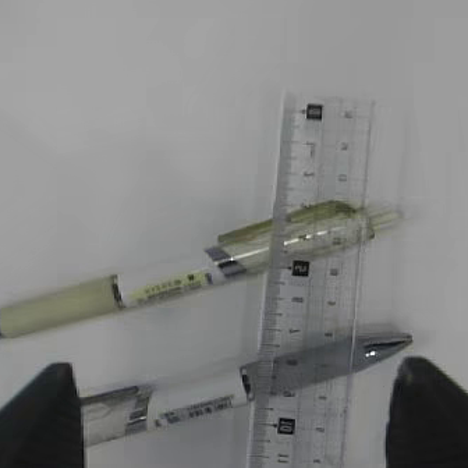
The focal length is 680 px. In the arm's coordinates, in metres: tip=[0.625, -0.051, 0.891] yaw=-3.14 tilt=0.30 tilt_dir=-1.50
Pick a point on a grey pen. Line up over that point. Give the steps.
Grey pen: pixel (250, 380)
Going straight down, the gripper lands at: (232, 276)
Error right in the image ~ 0.005 m
Error up in the image ~ -0.034 m
Image right, in the arm's axes = (cos(yaw), sin(yaw)) = (cos(-3.14), sin(-3.14)) = (-1.000, -0.002)
Image up, in the arm's axes = (-sin(yaw), cos(yaw)) = (0.002, -1.000)
Move = error right * image right + error up * image up = 0.005 * (-1.000, -0.002) + (-0.034) * (0.002, -1.000) = (-0.005, 0.034) m
Target = tip + move = (0.625, -0.051) + (-0.005, 0.034) = (0.620, -0.017) m
Length of the move = sqrt((-0.005)**2 + 0.034**2) = 0.034 m
Already lined up (within 0.02 m)? 0.034 >= 0.02, so no
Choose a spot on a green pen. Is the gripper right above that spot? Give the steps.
Green pen: pixel (173, 277)
Going straight down, the gripper lands at: (232, 276)
Error right in the image ~ -0.020 m
Error up in the image ~ 0.000 m
Image right, in the arm's axes = (cos(yaw), sin(yaw)) = (cos(-3.14), sin(-3.14)) = (-1.000, -0.002)
Image up, in the arm's axes = (-sin(yaw), cos(yaw)) = (0.002, -1.000)
Move = error right * image right + error up * image up = -0.020 * (-1.000, -0.002) + 0.000 * (0.002, -1.000) = (0.020, 0.000) m
Target = tip + move = (0.625, -0.051) + (0.020, 0.000) = (0.645, -0.051) m
Length of the move = sqrt(0.020**2 + 0.000**2) = 0.02000 m
Lined up (within 0.02 m)? 0.02000 >= 0.02, so no
